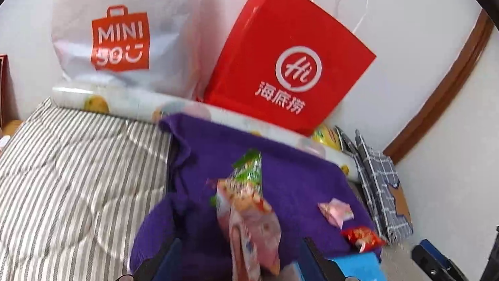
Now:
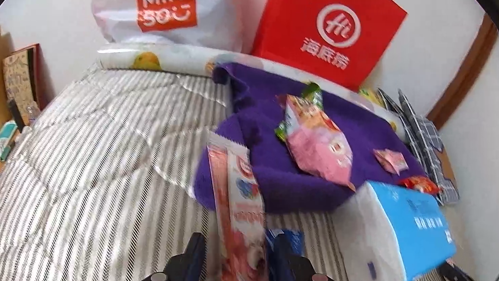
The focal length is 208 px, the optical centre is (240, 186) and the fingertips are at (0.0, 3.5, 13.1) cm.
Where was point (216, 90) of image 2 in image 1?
[161, 141]
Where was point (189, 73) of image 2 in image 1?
[138, 119]
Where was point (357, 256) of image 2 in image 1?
out of view
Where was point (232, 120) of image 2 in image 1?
[165, 203]
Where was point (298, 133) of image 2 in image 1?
[228, 214]
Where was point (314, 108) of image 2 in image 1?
[246, 189]
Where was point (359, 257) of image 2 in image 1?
out of view
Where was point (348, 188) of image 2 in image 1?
[275, 269]
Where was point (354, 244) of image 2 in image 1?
out of view
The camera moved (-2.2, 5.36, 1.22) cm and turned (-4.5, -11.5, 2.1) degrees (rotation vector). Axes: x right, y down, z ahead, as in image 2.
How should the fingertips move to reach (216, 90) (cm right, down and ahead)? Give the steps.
In image 1: (161, 141)
Lens distortion: too large to triangulate
Depth ≈ 26.4 cm
Right of the camera ≈ -3.3 cm
Down from the camera ≈ -13.2 cm
From the fingertips = (right, down, depth) - fingertips = (-3.3, -13.2, 26.4) - (0.0, 3.5, 13.1) = (-3.3, -16.7, 13.3) cm
Between the fingers? no
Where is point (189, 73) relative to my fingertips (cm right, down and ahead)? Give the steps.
In image 1: (138, 119)
Lens distortion: too large to triangulate
Depth ≈ 26.6 cm
Right of the camera ≈ -7.5 cm
Down from the camera ≈ -16.5 cm
From the fingertips = (right, down, depth) - fingertips = (-7.5, -16.5, 26.6) - (0.0, 3.5, 13.1) = (-7.5, -20.0, 13.5) cm
Between the fingers? no
